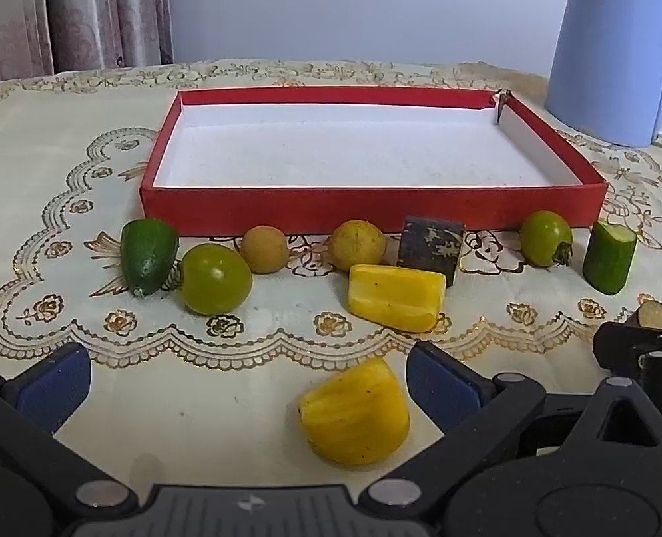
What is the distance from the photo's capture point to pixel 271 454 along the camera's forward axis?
7.24 inches

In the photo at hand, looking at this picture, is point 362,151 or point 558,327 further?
point 362,151

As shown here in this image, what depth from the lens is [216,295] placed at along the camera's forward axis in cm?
23.2

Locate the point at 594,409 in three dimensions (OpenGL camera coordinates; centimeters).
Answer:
(4.9, -2.6, -8.0)

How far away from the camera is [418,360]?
13.0cm

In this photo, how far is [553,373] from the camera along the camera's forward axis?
227 mm

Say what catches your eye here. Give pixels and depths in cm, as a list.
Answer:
- cucumber chunk (609, 255): 27.2 cm
- red box (370, 203): 28.8 cm
- blue electric kettle (621, 42): 43.8 cm

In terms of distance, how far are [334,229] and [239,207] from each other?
0.183 feet

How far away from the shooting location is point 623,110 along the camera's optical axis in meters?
0.474

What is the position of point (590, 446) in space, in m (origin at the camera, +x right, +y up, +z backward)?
(0.043, -0.029, -0.070)

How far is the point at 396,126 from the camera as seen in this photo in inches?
17.49

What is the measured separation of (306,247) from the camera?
293 millimetres

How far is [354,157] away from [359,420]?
10.04 inches

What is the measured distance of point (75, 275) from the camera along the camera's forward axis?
0.255 meters

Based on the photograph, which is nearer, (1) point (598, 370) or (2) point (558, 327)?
(1) point (598, 370)

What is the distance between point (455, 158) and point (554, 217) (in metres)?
0.138

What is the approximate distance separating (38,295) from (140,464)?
4.95 inches
